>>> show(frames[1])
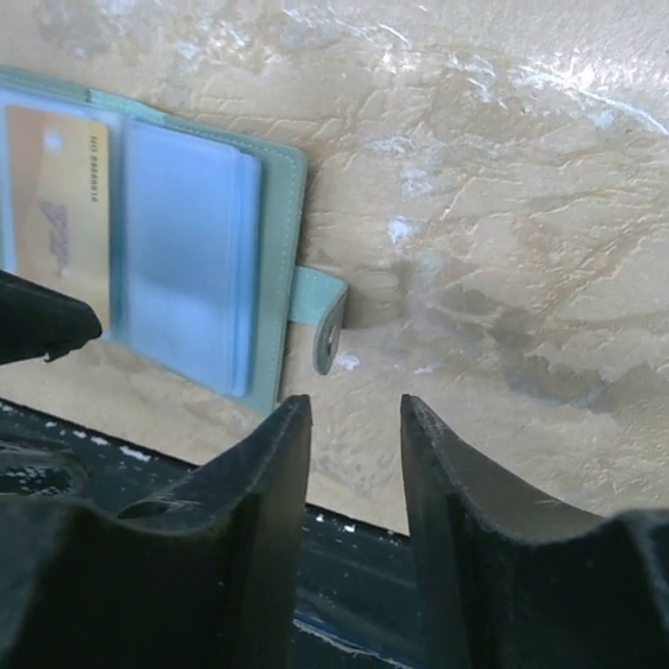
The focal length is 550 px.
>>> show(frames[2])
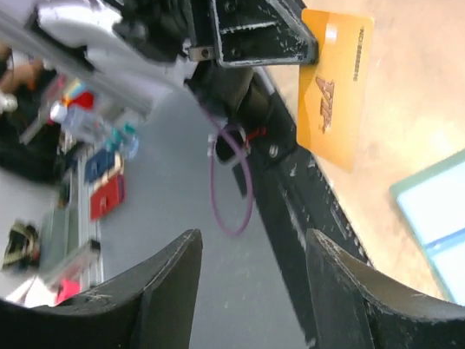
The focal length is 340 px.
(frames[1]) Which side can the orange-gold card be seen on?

Left.

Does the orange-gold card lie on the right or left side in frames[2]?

Right.

